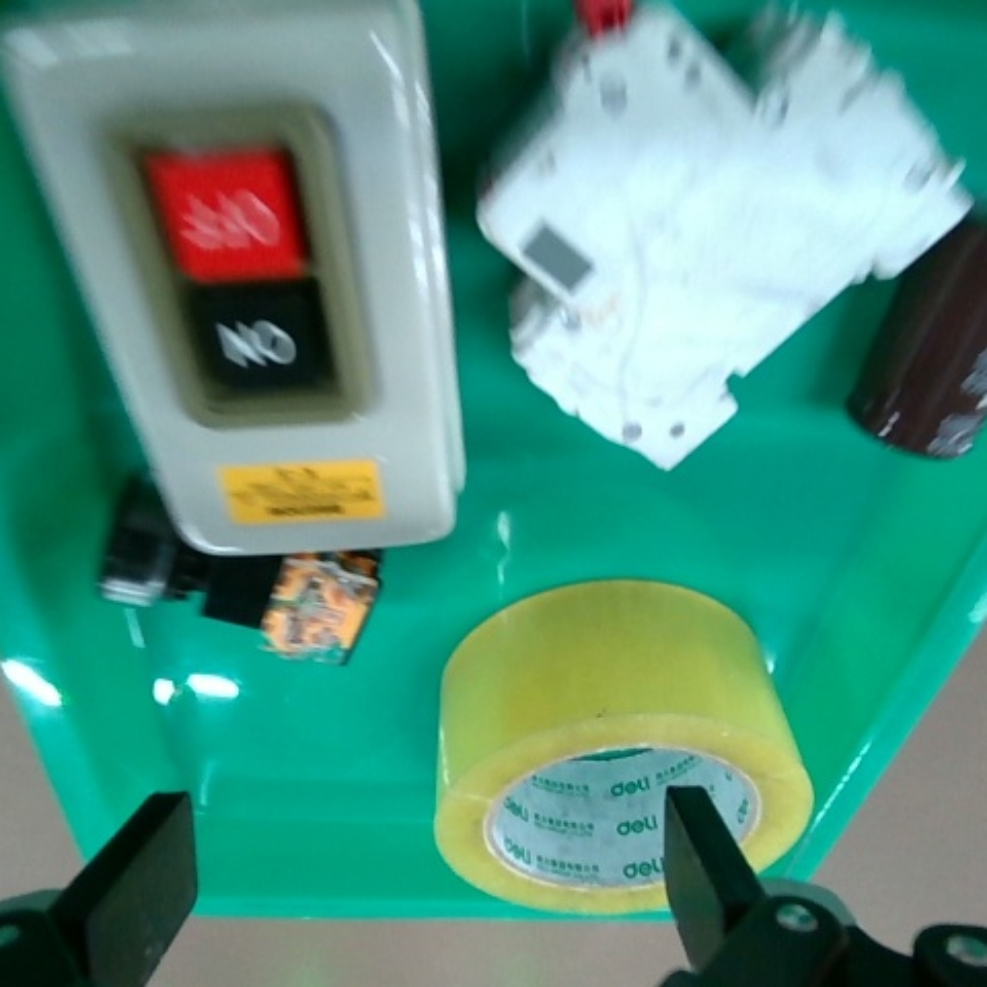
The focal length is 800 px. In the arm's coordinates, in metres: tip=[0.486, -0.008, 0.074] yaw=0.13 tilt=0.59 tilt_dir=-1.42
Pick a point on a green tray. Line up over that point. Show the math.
Green tray: at (868, 556)
Going straight down, the gripper lands at: (441, 539)
Gap right in the picture: about 0.124 m
Gap up in the picture: about -0.008 m
Picture right, in the arm's axes = (cos(yaw), sin(yaw)) = (cos(0.13), sin(0.13)) = (0.992, 0.130)
Picture up, in the arm's axes = (-sin(yaw), cos(yaw)) = (-0.130, 0.992)
Move = gap right * picture right + gap up * picture up = 0.124 * (0.992, 0.130) + (-0.008) * (-0.130, 0.992) = (0.124, 0.008) m
Goal = tip + move = (0.486, -0.008) + (0.124, 0.008) = (0.610, 0.000) m
Length of the move = sqrt(0.124^2 + 0.008^2) = 0.124 m
Lined up before moving (within 0.02 m)? 0.124 >= 0.02, so no
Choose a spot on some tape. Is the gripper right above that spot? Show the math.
Tape: at (603, 693)
Going straight down, the gripper lands at: (441, 539)
Gap right in the picture: about 0.043 m
Gap up in the picture: about -0.022 m
Picture right, in the arm's axes = (cos(yaw), sin(yaw)) = (cos(0.13), sin(0.13)) = (0.992, 0.130)
Picture up, in the arm's axes = (-sin(yaw), cos(yaw)) = (-0.130, 0.992)
Move = gap right * picture right + gap up * picture up = 0.043 * (0.992, 0.130) + (-0.022) * (-0.130, 0.992) = (0.046, -0.016) m
Goal = tip + move = (0.486, -0.008) + (0.046, -0.016) = (0.532, -0.024) m
Length of the move = sqrt(0.046^2 + (-0.016)^2) = 0.049 m
Lined up (within 0.02 m)? 0.049 >= 0.02, so no
